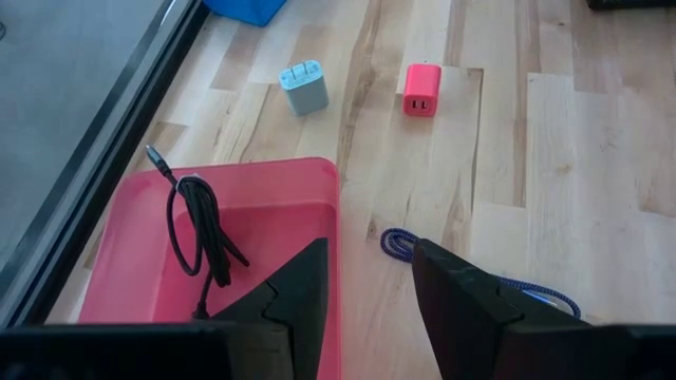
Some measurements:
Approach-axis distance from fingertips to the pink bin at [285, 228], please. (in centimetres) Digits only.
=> 18.8
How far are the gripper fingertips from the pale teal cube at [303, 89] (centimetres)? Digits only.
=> 26.2
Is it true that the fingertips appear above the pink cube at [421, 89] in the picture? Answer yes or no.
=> No
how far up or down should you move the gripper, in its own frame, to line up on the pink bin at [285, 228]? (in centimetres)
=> 8.3 down
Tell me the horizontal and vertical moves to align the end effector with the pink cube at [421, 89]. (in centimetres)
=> 6.5 to the right, 3.8 up
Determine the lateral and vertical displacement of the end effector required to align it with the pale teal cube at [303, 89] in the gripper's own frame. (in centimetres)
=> 4.8 to the left, 3.7 up
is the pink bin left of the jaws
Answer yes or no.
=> Yes
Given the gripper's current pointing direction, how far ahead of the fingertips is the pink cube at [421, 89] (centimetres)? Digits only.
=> 23.8
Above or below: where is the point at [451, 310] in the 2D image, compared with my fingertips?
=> Below
